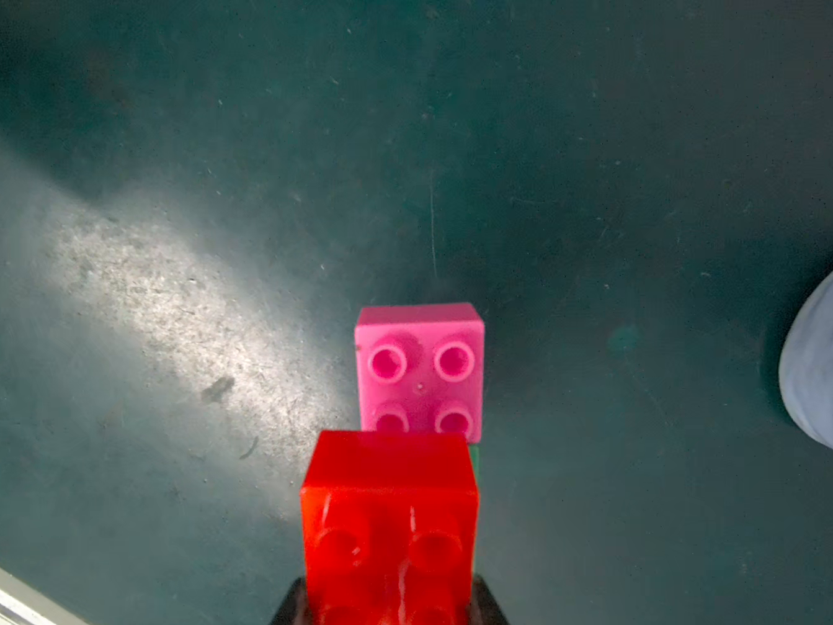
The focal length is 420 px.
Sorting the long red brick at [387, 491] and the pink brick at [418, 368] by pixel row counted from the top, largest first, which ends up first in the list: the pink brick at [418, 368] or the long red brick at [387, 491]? the long red brick
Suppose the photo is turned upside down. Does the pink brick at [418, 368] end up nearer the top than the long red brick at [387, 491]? no
